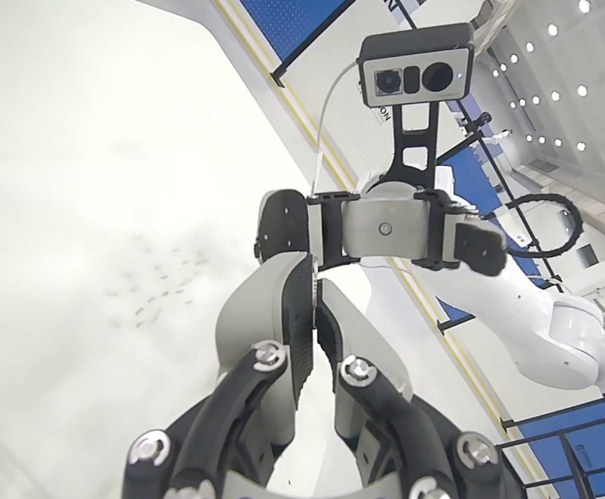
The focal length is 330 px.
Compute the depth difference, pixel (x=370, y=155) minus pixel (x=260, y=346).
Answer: 283 cm
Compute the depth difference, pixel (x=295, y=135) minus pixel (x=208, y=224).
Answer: 245 cm
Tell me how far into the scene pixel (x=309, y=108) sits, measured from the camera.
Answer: 301 cm
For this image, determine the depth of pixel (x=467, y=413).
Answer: 306 cm
